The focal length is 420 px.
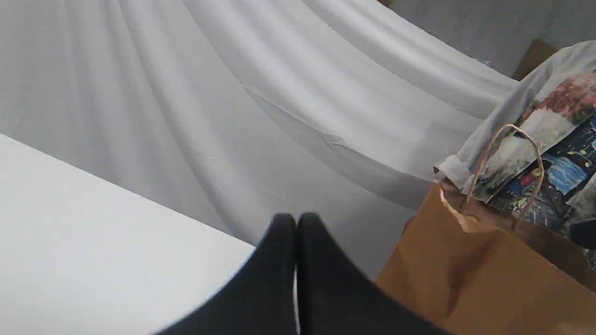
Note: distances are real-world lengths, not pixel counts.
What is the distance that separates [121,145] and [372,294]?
3.222ft

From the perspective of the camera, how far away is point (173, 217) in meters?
0.60

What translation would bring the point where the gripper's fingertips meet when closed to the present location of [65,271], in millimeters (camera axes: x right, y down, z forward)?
(-230, 100, 303)

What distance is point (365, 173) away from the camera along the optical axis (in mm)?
1039

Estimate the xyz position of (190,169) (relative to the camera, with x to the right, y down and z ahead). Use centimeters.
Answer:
(-25.1, 6.5, 102.7)

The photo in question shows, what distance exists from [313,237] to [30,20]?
3.143 feet

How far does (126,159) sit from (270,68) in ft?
1.31

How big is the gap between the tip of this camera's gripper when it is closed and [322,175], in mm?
958

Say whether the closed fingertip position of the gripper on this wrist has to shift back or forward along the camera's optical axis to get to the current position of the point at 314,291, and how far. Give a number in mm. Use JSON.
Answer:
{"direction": "back", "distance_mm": 45}

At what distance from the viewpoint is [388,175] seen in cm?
101.5

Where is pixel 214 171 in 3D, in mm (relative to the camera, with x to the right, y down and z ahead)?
(-192, 71, 1031)

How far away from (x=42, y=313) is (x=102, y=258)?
0.325 ft

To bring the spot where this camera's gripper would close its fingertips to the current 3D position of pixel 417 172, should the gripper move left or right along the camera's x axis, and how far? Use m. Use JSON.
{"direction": "right", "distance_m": 0.290}

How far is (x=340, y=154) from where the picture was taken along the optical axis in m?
1.06

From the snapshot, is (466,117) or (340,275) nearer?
(340,275)

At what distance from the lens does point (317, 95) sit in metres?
1.07

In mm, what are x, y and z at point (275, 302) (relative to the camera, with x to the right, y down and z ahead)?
(-3, 27, 71)

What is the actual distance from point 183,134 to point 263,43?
291 millimetres

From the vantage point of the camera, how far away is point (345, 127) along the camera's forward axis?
1.06 meters

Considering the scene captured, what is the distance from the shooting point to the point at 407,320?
0.07 m

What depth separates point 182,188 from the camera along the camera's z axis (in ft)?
3.40

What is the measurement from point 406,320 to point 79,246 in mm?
481

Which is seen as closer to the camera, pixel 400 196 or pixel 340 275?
pixel 340 275

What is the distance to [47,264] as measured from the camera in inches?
16.60
